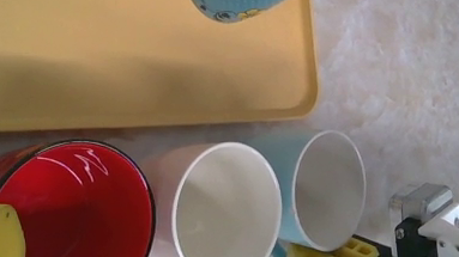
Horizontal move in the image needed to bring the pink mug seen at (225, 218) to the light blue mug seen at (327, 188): right.
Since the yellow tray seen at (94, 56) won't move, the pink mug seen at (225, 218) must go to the left in the image to meet it.
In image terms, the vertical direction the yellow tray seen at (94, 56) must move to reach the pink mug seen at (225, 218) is down.
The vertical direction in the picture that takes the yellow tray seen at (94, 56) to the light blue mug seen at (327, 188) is down.
